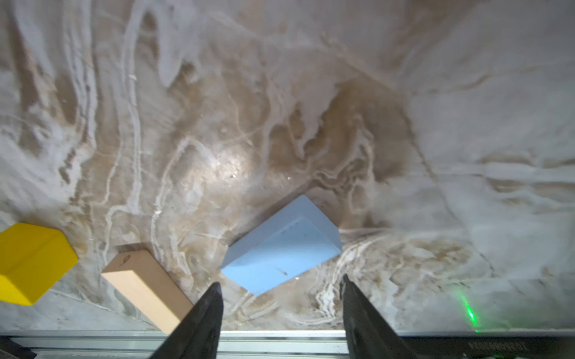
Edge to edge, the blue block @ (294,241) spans 31 mm.
